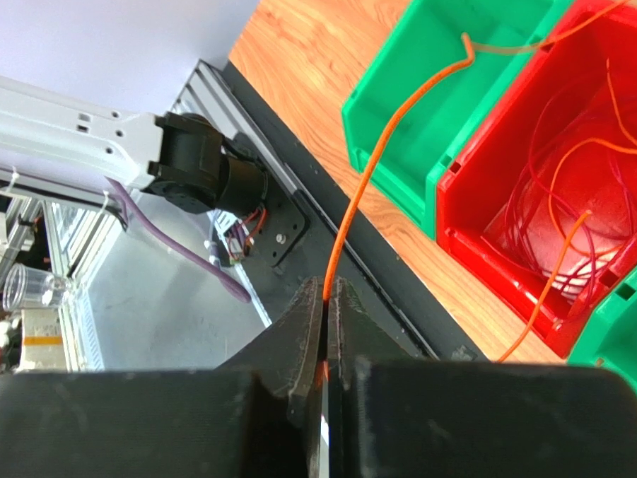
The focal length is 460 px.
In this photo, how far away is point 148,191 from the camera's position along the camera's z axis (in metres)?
0.451

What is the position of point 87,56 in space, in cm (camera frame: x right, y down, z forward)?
(-33.7, -26.6, 66.3)

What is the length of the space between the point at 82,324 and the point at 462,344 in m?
0.726

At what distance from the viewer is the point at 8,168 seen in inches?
27.38

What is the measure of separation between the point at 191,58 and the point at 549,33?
0.602m

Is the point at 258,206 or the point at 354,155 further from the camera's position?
the point at 258,206

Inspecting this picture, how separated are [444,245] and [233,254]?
300 mm

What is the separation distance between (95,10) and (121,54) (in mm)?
69

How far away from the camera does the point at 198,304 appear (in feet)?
1.967

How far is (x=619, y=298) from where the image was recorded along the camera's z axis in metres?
0.220

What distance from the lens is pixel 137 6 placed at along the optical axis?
644 mm

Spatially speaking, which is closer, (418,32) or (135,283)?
(418,32)

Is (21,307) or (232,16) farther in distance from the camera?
(21,307)

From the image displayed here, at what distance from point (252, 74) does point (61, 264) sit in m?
0.638

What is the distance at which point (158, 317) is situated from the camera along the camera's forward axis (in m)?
0.663

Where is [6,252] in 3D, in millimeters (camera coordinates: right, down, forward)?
(-828, 35, 1213)

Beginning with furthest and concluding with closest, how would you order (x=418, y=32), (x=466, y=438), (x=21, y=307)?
(x=21, y=307), (x=418, y=32), (x=466, y=438)

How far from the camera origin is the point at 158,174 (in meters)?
0.426

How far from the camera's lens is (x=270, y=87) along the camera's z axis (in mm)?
593

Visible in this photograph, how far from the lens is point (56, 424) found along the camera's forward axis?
0.106 feet

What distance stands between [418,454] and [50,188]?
0.838m

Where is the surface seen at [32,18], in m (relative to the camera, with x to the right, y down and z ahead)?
(-0.378, -0.293, 0.600)

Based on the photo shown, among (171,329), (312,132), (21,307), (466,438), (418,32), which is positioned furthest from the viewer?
(21,307)
